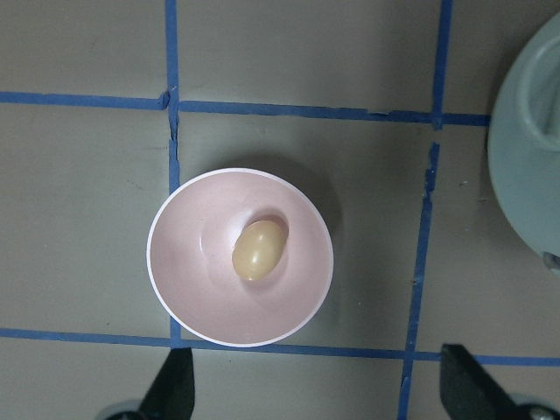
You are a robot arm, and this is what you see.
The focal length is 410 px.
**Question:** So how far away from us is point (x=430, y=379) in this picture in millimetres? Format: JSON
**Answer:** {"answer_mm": 425}

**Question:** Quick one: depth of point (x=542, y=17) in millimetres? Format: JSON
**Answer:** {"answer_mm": 348}

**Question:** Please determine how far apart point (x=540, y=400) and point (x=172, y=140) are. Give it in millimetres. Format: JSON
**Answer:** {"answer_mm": 464}

